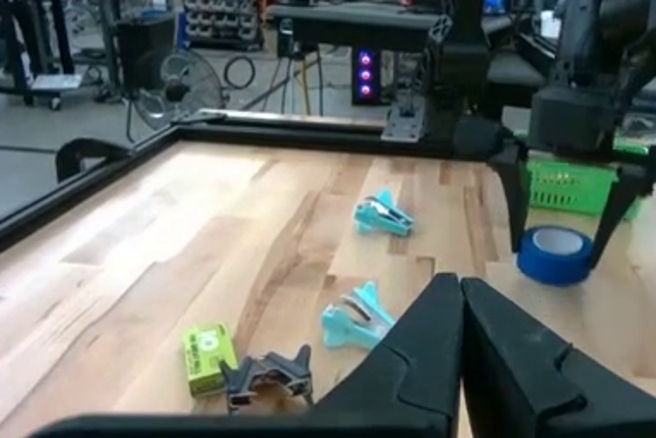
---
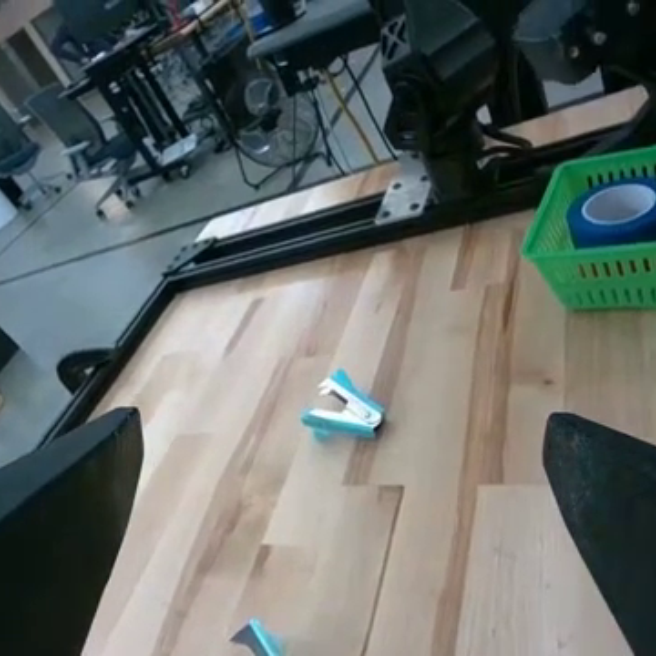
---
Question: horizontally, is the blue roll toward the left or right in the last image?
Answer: Right

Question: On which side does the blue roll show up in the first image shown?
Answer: Right

